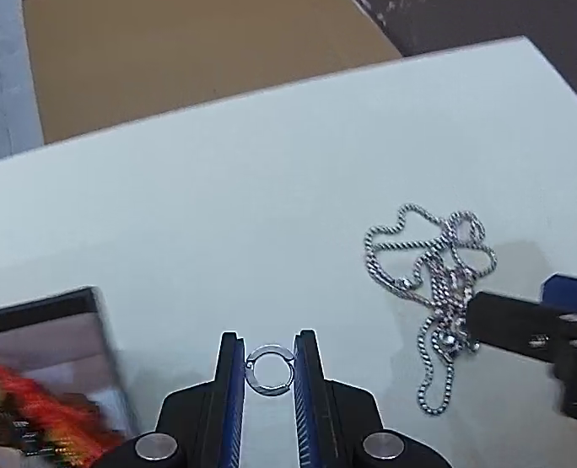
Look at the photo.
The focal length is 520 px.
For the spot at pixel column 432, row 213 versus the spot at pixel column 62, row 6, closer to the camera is the spot at pixel column 432, row 213.
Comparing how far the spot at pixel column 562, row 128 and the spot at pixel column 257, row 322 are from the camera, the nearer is the spot at pixel column 257, row 322.
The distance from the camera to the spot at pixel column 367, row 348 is 20.8 centimeters.
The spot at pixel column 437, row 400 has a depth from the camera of 20.2 centimeters.
